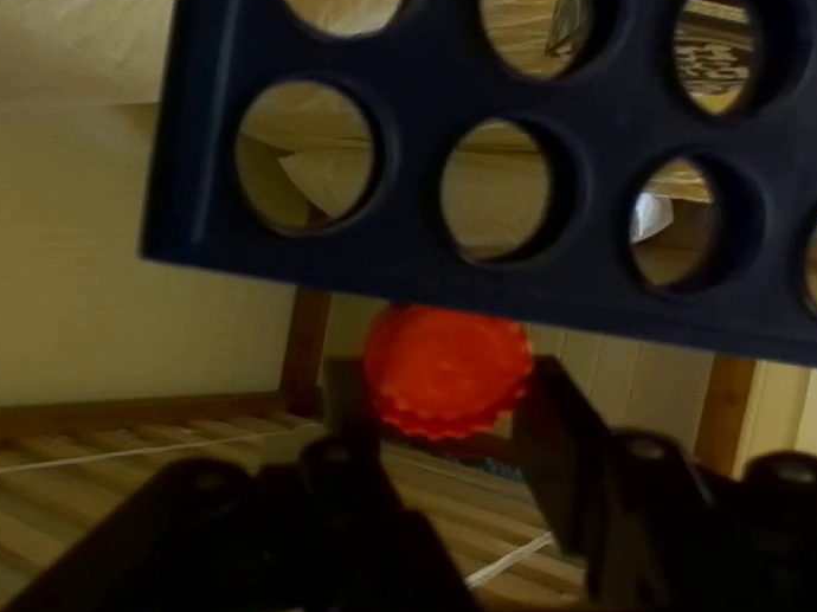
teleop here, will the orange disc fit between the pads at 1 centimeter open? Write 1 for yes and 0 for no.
0
